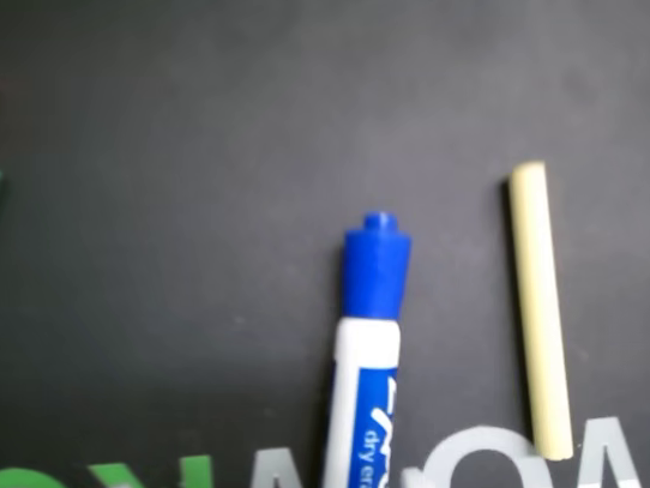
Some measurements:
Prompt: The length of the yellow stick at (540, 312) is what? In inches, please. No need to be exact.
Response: 3 in.

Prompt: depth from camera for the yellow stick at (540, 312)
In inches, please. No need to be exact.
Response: 4 in.

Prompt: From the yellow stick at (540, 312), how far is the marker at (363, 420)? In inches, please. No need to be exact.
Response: 2 in.

